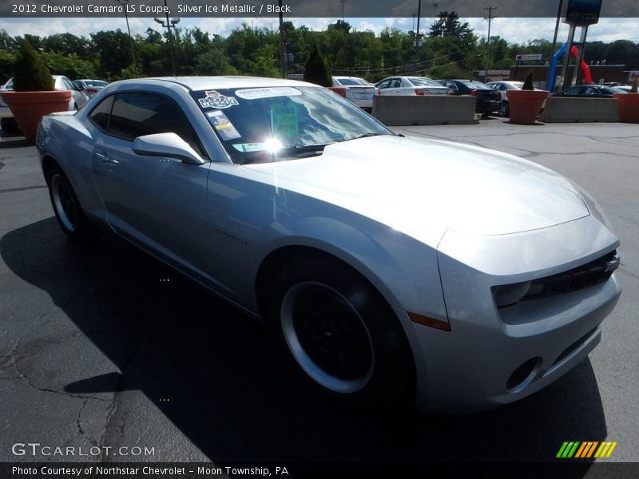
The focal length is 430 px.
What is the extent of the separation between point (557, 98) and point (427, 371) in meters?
16.7

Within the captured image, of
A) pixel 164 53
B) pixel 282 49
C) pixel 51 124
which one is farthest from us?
pixel 164 53

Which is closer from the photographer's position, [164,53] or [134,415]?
[134,415]

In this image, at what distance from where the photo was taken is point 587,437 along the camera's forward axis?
6.23 feet

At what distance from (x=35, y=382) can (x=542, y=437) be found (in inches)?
98.2

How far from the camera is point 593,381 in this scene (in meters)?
2.25

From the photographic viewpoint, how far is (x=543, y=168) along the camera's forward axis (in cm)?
264

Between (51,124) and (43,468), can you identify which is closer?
(43,468)

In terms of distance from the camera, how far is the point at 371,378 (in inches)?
71.6

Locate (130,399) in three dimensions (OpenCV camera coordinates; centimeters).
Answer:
(-93, 79, 213)

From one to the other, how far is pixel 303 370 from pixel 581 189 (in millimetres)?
1836

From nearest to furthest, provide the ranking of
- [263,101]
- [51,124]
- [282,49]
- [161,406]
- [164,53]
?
[161,406] → [263,101] → [51,124] → [282,49] → [164,53]

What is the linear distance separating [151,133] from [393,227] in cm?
201

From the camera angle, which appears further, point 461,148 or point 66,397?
point 461,148

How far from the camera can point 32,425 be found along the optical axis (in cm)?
197

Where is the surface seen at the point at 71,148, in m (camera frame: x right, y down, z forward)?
(-2.06, -0.75, 3.60)

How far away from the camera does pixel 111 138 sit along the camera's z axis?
323 centimetres

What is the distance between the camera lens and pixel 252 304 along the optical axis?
2295mm

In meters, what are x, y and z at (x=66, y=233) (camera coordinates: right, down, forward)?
(-2.42, -0.06, 4.14)

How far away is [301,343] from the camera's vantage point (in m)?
2.16

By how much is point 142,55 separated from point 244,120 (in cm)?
8974

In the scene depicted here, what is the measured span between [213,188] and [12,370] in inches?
58.5

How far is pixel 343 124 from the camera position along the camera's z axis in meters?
3.05
